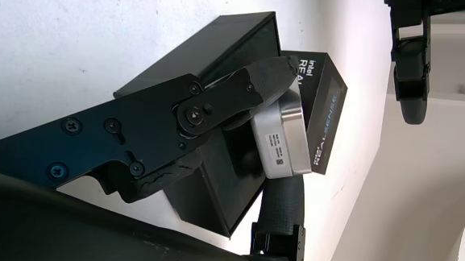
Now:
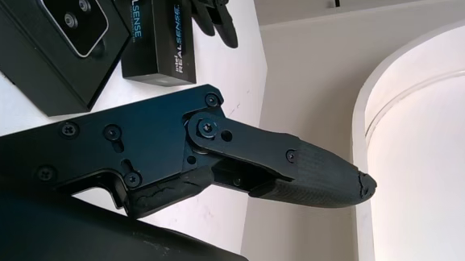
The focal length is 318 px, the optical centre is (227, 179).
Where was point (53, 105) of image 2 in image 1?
[191, 217]
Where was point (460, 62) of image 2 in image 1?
out of view
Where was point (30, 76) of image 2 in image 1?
[181, 191]
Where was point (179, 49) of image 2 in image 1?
[321, 148]
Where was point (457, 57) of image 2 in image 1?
out of view
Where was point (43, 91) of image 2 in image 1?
[188, 205]
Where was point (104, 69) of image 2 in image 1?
[256, 187]
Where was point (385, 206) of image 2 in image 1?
out of view
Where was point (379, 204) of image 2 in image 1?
out of view
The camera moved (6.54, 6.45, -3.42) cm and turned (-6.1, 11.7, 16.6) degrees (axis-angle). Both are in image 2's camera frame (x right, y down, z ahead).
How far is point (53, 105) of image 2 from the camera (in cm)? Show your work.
Same point in image 1: (191, 217)
Lens distortion: small
Corrected for the turn = (191, 217) rotated by (6.1, -11.7, -16.6) degrees = (132, 203)
Shift in y = 203 - 105 = 98 px
Pixels from centre = 203 - 179 = 24 px
Depth = (focal length * move down - pixels from centre * move ahead) / shift = (318 * 6.45 - 24 * (-3.42)) / 98 = (2051.1 - (-82.08)) / 98 = 2133.18 / 98 = 21.8 cm
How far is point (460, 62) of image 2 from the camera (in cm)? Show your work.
Same point in image 1: out of view, so can't triangulate
Depth ≈ 79.7 cm
